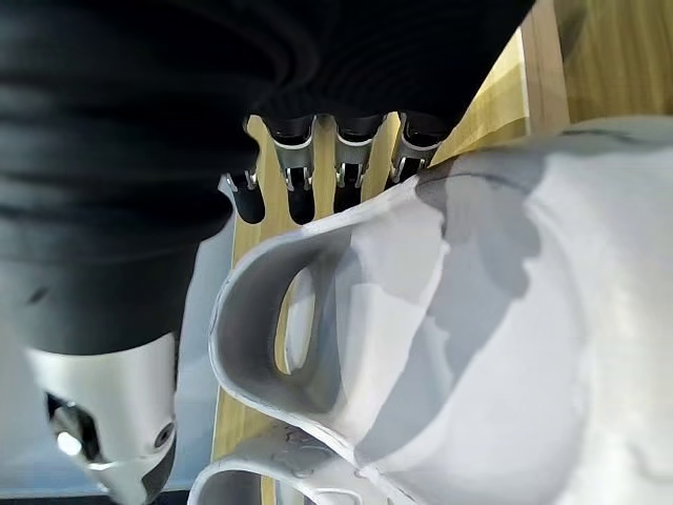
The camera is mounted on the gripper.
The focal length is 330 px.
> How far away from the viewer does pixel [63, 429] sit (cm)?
6.8 centimetres
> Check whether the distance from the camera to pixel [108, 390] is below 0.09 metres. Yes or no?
Yes
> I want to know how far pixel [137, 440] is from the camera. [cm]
7.4 centimetres
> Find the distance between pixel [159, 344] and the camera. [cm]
6.8 centimetres
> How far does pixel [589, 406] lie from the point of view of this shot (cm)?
7.7 centimetres
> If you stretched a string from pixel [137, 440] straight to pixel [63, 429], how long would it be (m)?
0.014 metres
